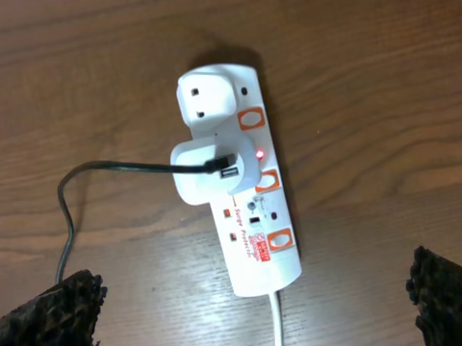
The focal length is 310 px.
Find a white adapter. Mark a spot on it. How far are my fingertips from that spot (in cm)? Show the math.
Where the fingertips would meet: at (240, 286), depth ≈ 9.5 cm
White adapter: at (218, 92), depth ≈ 25.5 cm
Forward = object depth - fingertip depth = 25.5 - 9.5 = 16.0 cm
Right of the fingertips ≈ -1.9 cm
Down from the fingertips ≈ -9.9 cm
Distance = √(forward² + right² + down²) = √(16.0² + (-1.9)² + (-9.9)²) = 18.9 cm
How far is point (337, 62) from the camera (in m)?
0.27
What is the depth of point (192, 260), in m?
0.32
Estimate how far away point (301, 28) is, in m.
0.27
